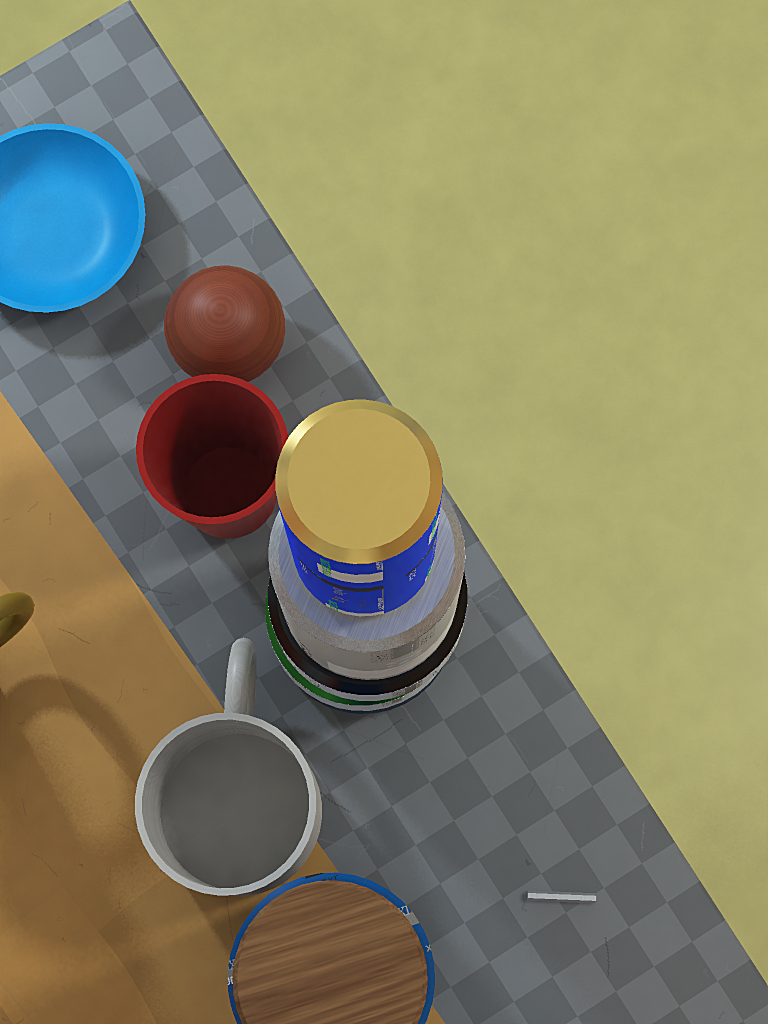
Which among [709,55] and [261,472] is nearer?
[261,472]

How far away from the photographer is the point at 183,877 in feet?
3.065

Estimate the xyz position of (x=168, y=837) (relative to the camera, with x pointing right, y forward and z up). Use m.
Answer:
(-0.099, 1.014, -0.150)

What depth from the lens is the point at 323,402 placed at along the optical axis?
3.459 ft

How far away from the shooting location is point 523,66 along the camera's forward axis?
6.277ft

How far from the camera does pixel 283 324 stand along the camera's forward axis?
40.41 inches

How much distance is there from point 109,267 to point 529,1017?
0.403 meters

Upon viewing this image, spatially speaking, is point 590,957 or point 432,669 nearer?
point 432,669

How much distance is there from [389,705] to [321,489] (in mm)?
306

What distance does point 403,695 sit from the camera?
963mm

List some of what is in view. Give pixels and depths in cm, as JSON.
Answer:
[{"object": "cup", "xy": [213, 453], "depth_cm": 104.6}]

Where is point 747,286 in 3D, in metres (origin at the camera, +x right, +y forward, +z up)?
(0.310, 1.878, 0.192)

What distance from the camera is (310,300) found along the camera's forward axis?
1063 millimetres

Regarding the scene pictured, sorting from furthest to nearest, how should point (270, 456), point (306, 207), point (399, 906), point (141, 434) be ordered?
point (306, 207) → point (270, 456) → point (141, 434) → point (399, 906)

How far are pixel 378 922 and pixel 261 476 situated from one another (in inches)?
10.16

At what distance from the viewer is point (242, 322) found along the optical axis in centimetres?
100.5

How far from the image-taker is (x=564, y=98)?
190.8cm

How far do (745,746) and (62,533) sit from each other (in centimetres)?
90.5
